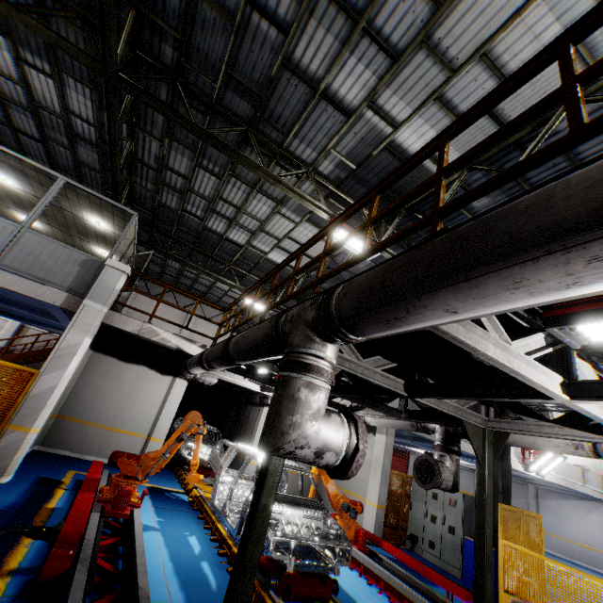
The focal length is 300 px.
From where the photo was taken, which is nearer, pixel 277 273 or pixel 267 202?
pixel 277 273

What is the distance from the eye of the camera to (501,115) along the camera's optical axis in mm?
6090

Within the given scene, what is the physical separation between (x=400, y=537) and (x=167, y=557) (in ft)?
29.2

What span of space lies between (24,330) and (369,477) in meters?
18.9

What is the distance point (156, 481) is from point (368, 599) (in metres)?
7.14

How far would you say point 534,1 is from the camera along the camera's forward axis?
14.9 ft

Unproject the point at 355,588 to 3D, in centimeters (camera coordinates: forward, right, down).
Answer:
(617, 111, 587)

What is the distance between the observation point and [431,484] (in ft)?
18.2

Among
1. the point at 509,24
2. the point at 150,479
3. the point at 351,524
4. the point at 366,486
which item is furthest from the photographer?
the point at 366,486

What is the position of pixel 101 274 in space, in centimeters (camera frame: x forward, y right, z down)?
(809, -537, -72)

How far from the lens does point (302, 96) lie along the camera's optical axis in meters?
6.78

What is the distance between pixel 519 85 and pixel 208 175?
908 centimetres

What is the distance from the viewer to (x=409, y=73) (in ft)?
19.2

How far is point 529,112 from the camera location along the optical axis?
221 centimetres

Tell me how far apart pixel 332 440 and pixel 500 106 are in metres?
7.11

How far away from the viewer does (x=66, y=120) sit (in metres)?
9.16

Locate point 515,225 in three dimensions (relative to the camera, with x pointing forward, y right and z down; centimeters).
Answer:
(129, 92, -32)

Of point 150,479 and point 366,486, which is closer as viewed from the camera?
point 150,479

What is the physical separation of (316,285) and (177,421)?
46.7 ft

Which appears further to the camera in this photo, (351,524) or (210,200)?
(210,200)

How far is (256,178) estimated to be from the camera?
369 inches

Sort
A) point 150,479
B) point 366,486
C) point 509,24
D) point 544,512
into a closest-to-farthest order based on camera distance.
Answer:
point 509,24 < point 150,479 < point 366,486 < point 544,512

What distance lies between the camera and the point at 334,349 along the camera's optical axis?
9.08 ft
